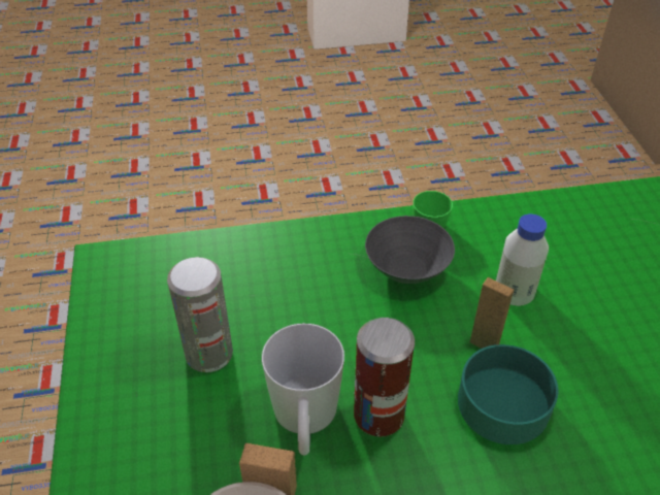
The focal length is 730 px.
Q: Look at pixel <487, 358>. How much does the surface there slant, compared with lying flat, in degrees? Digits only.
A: 90
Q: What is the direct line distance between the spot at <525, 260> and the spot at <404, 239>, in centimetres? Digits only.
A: 16.7
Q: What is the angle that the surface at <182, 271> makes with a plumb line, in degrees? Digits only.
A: 90
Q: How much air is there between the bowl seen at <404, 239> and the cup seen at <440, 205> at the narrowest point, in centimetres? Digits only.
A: 0.8
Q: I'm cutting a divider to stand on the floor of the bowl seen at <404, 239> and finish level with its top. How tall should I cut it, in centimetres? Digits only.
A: 3.9
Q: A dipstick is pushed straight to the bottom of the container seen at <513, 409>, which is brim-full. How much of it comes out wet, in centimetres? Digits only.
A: 3.6
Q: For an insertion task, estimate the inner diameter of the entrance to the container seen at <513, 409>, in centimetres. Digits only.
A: 9.2
